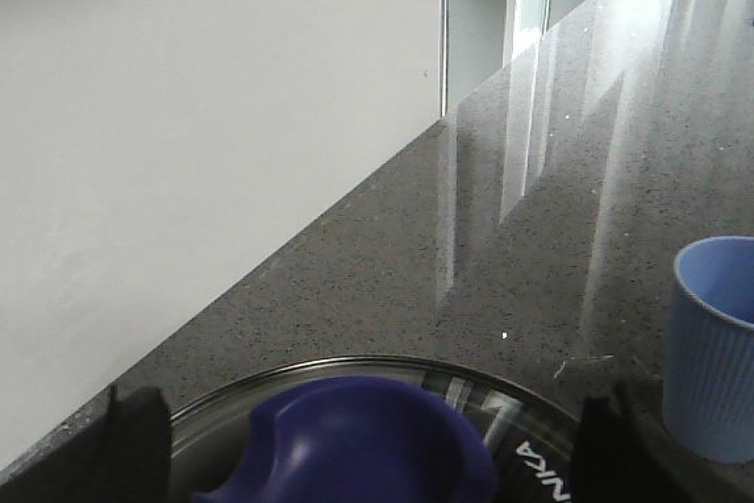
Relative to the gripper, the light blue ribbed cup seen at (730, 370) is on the right.
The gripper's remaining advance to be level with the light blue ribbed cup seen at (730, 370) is 0.176 metres.
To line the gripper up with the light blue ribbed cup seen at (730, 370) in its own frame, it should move 0.174 metres to the right and 0.092 metres down.
